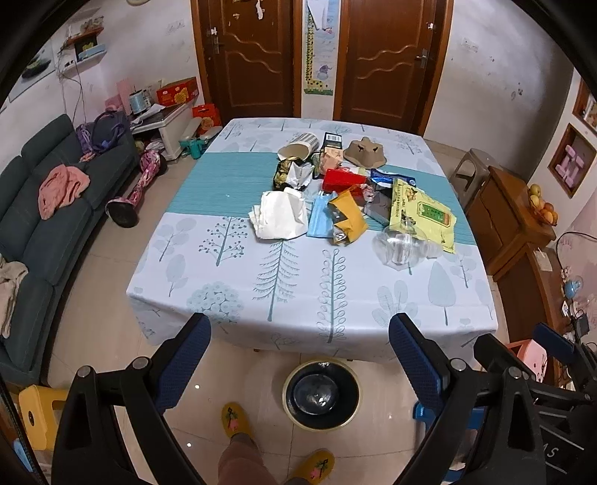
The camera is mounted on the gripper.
A straight line from the white crumpled paper seen at [278, 218] to the paper cup seen at [298, 147] would be 21 cm long.
The table seen at [231, 298] has a depth from the camera of 36 cm.
The table seen at [231, 298] and the orange wrapper seen at [347, 220] are 23 cm apart.
Depth comparison of the white crumpled paper seen at [278, 218] and the paper cup seen at [298, 147]: the farther is the paper cup.
From the lens, the yellow-green bag seen at [421, 212] is about 40 cm away.
Looking through the camera, the red packet seen at [341, 181] is about 43 cm away.
Of the orange wrapper seen at [347, 220] and the spot at [371, 137], the more remote from the camera is the spot at [371, 137].
In this image, the depth of the spot at [341, 399] is roughly 73 cm.
